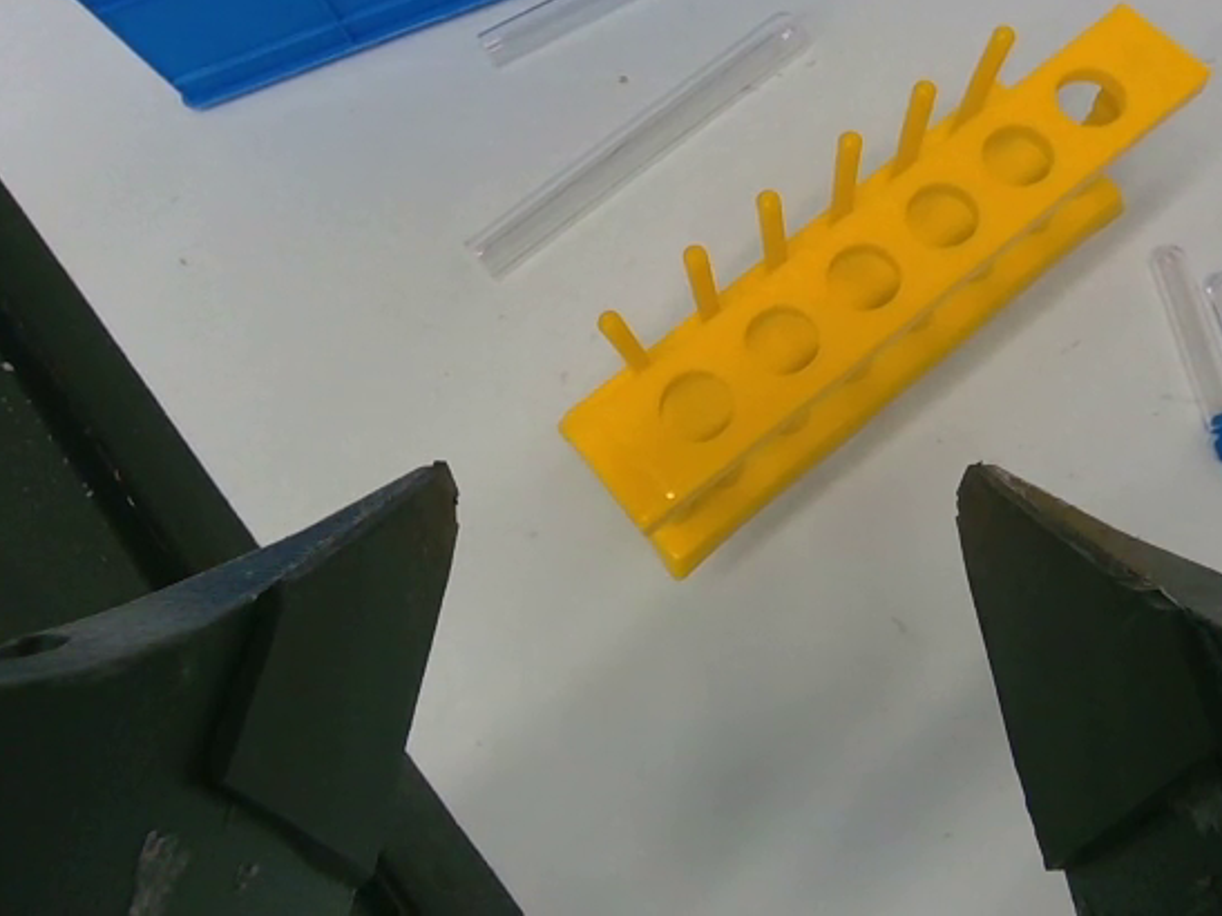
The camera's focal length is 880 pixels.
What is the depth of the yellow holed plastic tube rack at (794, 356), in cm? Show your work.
Real size ≈ 22.7 cm
Edge pixels: (604, 478), (1147, 24)
Apparent size = sqrt((1147 - 604)^2 + (478 - 24)^2) = 708 px
Distance from the camera = focal length * real size / apparent size = 880 * 22.7 / 708 = 28.2 cm
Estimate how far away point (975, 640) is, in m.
0.312
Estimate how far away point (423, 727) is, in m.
0.321
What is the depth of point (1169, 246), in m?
0.352
